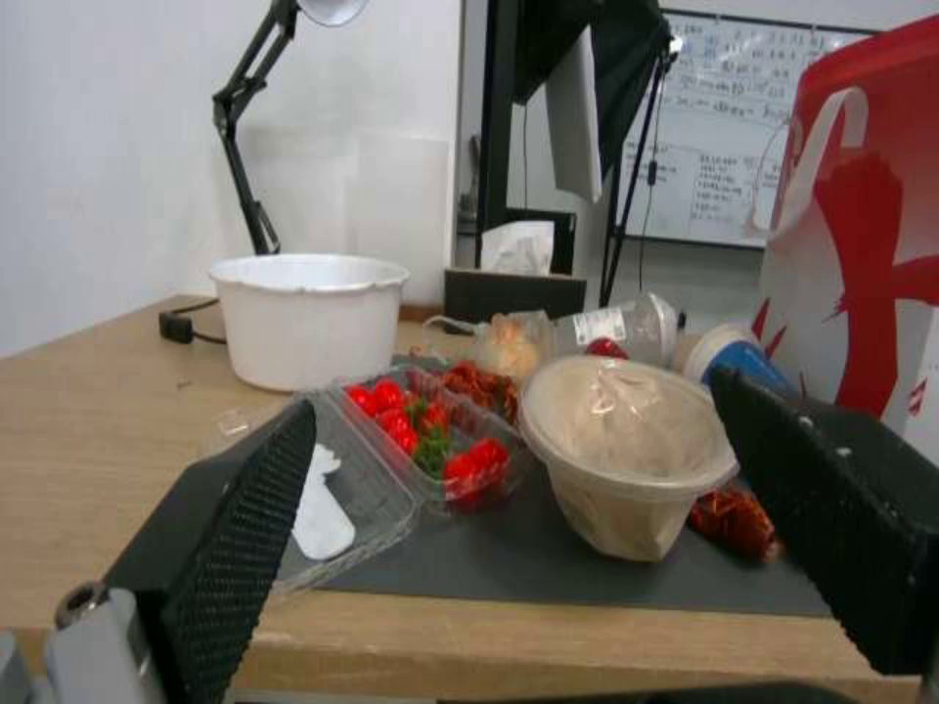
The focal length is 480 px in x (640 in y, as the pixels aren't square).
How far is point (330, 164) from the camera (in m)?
0.808
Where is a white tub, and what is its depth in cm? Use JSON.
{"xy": [311, 319], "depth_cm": 47.0}
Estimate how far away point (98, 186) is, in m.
0.806
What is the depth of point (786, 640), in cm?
25.2
